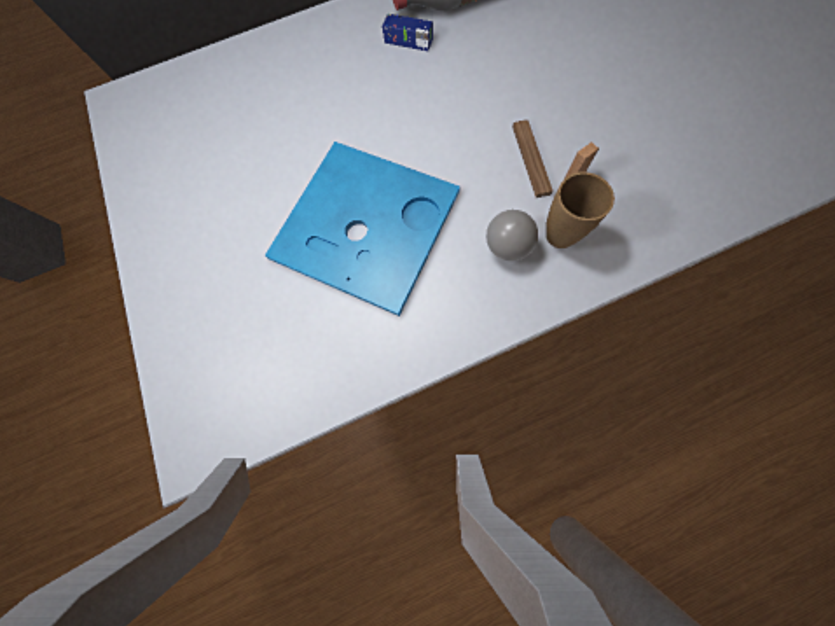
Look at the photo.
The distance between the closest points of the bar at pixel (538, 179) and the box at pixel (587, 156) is 0.8 inches.
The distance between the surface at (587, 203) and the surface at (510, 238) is 3.7 inches.
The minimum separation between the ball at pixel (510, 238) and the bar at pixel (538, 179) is 1.8 inches.
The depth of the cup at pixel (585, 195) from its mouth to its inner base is 3.2 inches.
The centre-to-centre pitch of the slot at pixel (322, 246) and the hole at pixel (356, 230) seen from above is 1.7 inches.
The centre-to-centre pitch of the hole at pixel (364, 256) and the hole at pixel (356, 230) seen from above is 1.4 inches.
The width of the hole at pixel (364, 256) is 0.7 inches.
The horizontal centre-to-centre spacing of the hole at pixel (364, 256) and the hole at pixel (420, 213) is 3.3 inches.
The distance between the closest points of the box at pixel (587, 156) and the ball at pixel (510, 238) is 3.3 inches.
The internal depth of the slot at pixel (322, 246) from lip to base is 0.2 inches.
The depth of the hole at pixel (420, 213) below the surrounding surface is 0.4 inches.
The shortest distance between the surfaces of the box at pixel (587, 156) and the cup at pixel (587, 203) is 1.7 inches.
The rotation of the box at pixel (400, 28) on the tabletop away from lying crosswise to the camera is 18°.
